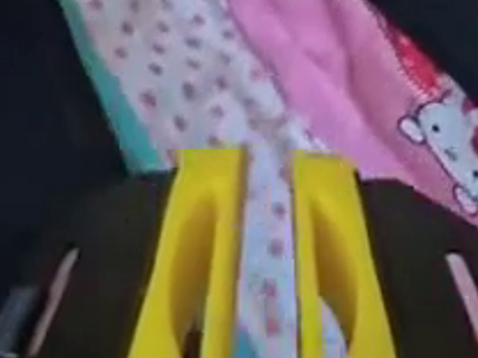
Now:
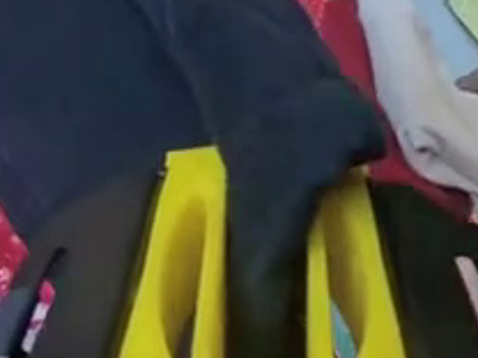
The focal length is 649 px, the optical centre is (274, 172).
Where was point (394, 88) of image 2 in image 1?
out of view
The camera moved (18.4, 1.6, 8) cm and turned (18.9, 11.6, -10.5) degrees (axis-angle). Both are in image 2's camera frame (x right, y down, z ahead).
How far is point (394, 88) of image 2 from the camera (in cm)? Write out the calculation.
Same point in image 1: out of view, so can't triangulate
Depth ≈ 91.2 cm
